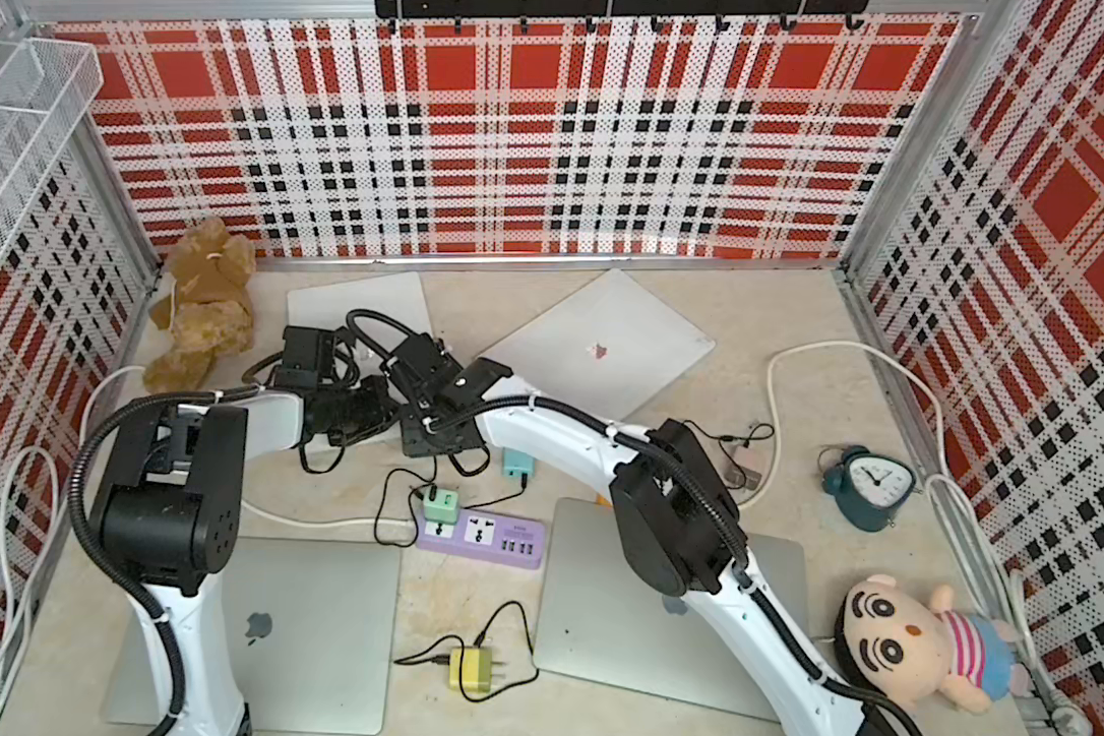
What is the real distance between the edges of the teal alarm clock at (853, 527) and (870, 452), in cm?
10.0
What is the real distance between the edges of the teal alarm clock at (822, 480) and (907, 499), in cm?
9.8
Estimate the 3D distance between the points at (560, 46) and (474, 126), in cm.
17.5
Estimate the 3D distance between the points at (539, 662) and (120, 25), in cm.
93.0
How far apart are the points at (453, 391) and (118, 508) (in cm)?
33.5
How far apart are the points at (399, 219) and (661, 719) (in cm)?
81.7
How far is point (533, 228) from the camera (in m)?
1.271
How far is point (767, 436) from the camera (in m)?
1.012
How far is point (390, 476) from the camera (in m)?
0.927
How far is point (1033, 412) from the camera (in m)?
0.891
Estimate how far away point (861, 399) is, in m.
1.067
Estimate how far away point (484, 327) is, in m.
1.150
